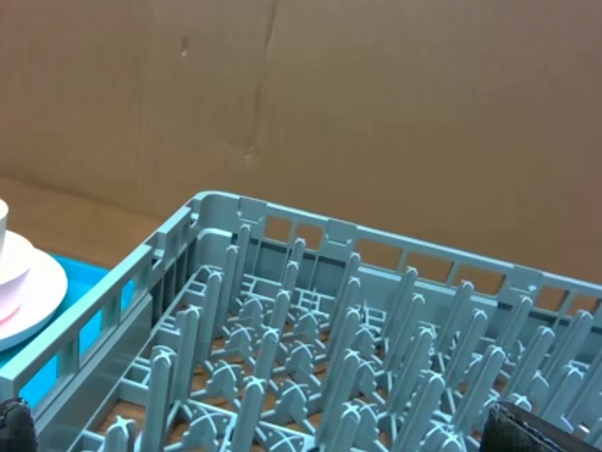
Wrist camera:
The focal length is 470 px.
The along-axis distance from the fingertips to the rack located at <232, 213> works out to 39 centimeters.
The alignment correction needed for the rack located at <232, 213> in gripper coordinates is 3 centimeters left and 9 centimeters down.
